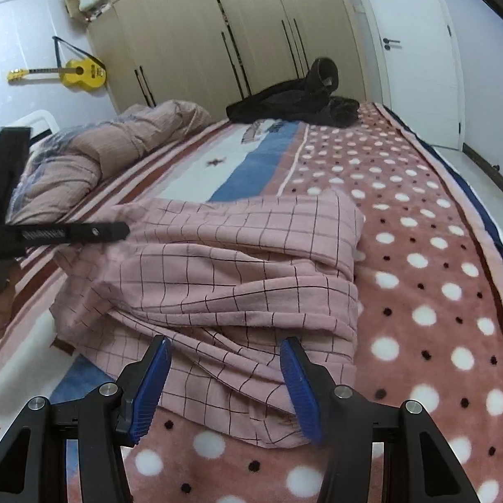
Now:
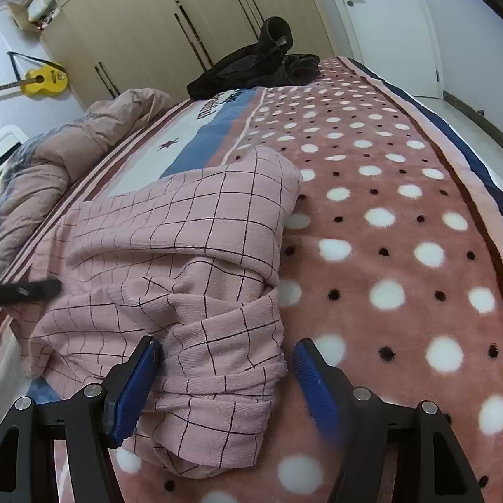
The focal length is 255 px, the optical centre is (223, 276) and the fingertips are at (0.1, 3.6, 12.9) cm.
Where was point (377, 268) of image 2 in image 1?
[417, 297]
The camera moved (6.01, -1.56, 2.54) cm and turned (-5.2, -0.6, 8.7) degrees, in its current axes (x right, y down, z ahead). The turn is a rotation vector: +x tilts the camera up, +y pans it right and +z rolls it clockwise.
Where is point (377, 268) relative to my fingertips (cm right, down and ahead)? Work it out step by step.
Same point in image 1: (417, 297)
Lens distortion: too large to triangulate
Estimated depth ~ 12.0 cm
Right of the camera ~ 8.4 cm
Down from the camera ~ -0.4 cm
Offset = (right, down, depth) - fingertips = (8.4, -0.4, 12.0) - (0.1, 3.6, 12.9) = (8.3, -4.0, -0.9) cm
Between the fingers? no
